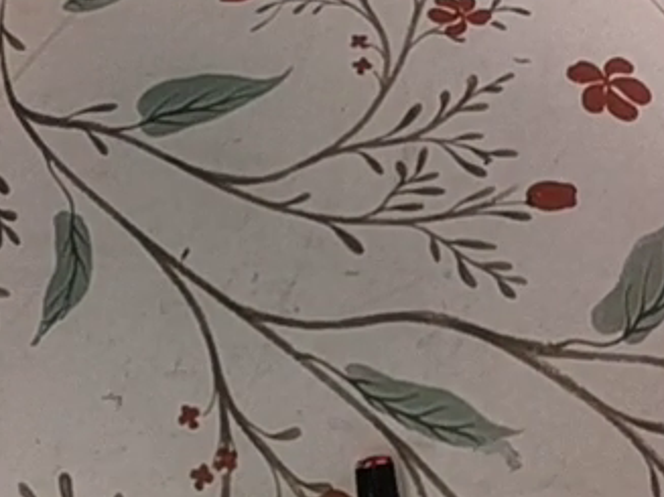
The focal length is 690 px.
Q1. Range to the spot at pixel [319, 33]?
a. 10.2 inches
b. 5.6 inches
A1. b.

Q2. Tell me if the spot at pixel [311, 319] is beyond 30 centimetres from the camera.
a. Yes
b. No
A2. b.

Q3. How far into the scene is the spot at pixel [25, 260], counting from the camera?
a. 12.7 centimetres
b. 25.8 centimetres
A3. a.

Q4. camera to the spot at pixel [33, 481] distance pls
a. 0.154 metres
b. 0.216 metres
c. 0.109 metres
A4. c.

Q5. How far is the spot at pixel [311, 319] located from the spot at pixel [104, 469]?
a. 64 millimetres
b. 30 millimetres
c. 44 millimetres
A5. c.

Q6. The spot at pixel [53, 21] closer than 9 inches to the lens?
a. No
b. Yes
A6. b.

